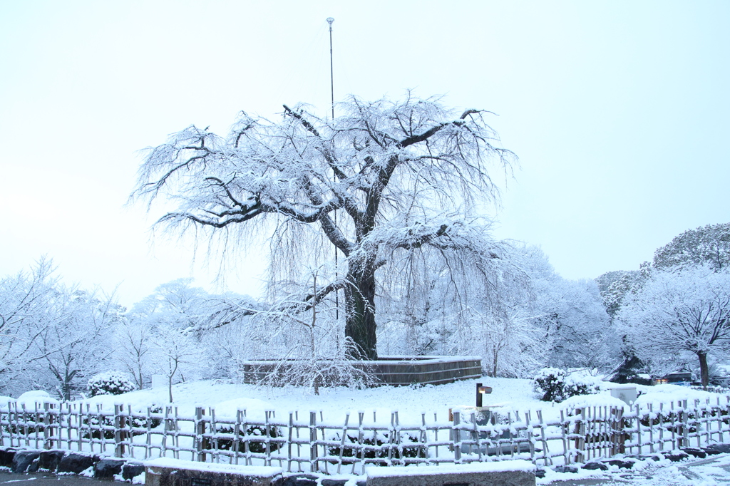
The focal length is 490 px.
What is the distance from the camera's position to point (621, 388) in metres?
9.62

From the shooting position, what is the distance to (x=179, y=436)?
853 centimetres

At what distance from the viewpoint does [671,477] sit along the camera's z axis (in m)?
6.95

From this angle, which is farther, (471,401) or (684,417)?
(471,401)

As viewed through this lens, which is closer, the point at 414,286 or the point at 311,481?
the point at 311,481

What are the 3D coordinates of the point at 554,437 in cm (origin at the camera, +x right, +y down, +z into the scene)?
(281, 289, 733)

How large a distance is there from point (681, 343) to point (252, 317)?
22012 millimetres

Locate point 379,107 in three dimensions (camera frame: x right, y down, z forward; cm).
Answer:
(44, -409, 1488)

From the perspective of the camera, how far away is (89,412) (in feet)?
27.5

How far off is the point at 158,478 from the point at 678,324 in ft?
85.8

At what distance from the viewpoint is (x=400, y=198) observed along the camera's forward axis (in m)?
16.0

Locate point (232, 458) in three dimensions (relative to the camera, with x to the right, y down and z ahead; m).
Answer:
(-1.97, 3.19, 7.31)

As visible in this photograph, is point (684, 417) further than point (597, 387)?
No

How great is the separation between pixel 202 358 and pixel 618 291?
104ft

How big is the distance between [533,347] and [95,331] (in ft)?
74.9

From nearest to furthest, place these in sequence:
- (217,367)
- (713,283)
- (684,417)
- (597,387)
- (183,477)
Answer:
1. (183,477)
2. (684,417)
3. (597,387)
4. (713,283)
5. (217,367)

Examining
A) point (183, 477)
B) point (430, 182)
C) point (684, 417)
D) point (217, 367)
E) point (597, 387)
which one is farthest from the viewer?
point (217, 367)

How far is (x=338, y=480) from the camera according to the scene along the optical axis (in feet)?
21.6

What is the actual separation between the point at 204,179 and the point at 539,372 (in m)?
10.6

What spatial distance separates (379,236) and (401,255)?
87 cm

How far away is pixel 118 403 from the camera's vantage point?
28.1ft

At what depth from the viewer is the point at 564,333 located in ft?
107

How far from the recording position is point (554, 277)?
34562 millimetres
